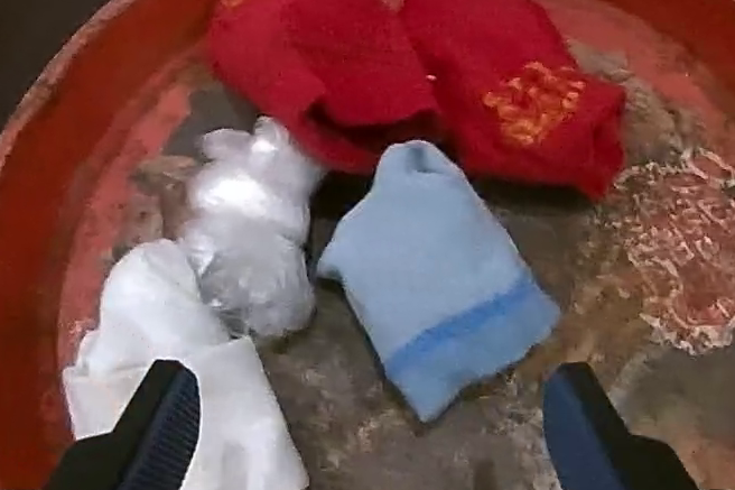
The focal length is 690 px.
Which way must the red cloth @ [521, 113] move to be centred horizontally in the photo, right or left?
1) right
2) left
2
Hey, quick question: would the light blue cloth @ [446, 301] be narrow enough for the gripper if the fingers open to 0.08 m?
1) No
2) Yes
2
Vertically in the frame, which direction is the light blue cloth @ [446, 301] from the red cloth @ [521, 113]: down or up?
1) down
2) up
1
